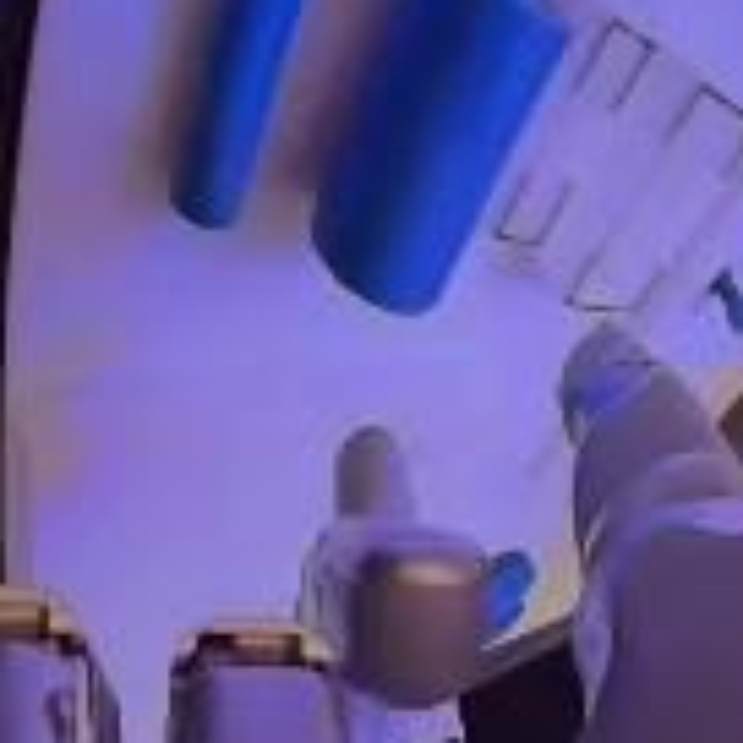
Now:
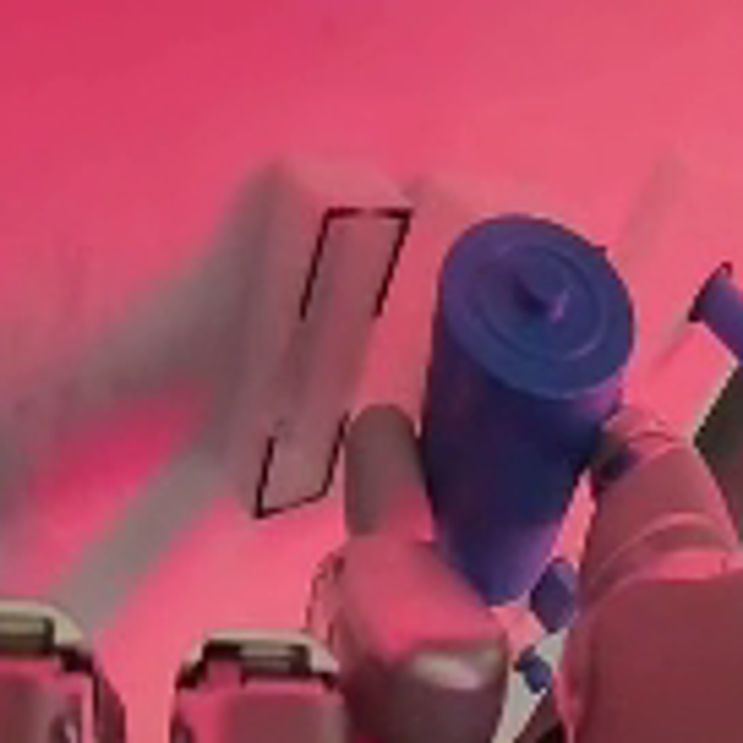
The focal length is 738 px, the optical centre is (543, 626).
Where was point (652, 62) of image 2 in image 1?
out of view
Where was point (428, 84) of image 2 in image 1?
out of view
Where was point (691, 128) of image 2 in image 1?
out of view
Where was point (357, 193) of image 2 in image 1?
[624, 19]
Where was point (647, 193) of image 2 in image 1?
out of view
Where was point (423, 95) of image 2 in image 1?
out of view
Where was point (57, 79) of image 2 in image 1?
out of view
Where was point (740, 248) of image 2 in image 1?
out of view
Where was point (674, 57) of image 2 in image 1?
out of view
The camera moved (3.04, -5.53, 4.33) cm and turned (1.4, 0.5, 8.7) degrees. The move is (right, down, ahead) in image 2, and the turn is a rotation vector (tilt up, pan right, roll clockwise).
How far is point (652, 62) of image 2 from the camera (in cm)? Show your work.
Match in image 1: out of view, so can't triangulate
Depth by eye ≈ 15.5 cm
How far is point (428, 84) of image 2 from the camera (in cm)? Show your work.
Match in image 1: out of view, so can't triangulate
Depth by eye ≈ 11.6 cm
